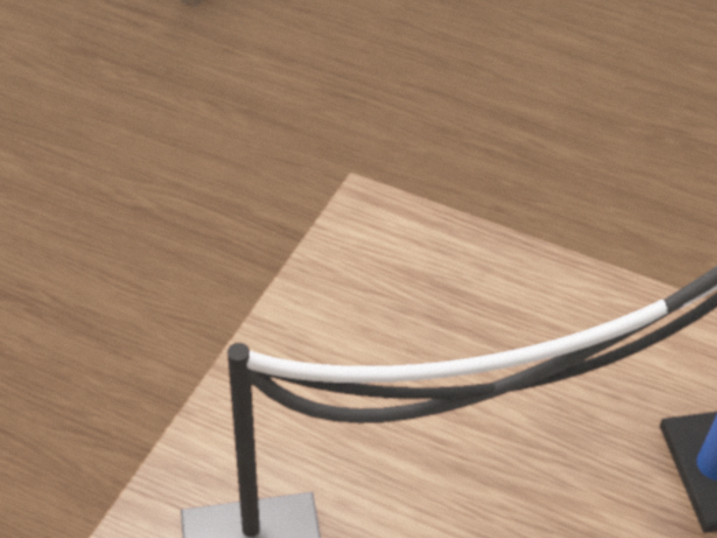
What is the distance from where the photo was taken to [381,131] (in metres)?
2.244

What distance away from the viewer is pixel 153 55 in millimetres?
2378

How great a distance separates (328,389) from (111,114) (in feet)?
5.398

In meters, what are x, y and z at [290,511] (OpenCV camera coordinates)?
(-0.050, 0.179, 0.846)

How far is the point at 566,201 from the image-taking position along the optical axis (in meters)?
2.131

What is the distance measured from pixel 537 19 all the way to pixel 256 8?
0.615 meters

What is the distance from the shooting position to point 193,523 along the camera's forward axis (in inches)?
32.93

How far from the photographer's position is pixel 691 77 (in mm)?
2396

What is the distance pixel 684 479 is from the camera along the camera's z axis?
88.3 centimetres

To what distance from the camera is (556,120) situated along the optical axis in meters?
2.285

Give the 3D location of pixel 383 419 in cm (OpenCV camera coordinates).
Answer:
(1.6, 9.9, 75.0)

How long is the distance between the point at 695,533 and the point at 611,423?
0.111m

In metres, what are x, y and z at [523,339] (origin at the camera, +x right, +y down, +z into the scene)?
(0.142, 0.060, 0.982)

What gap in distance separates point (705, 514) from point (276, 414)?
0.340 m

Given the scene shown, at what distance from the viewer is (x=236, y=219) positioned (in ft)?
6.790

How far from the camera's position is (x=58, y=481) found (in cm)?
169.5
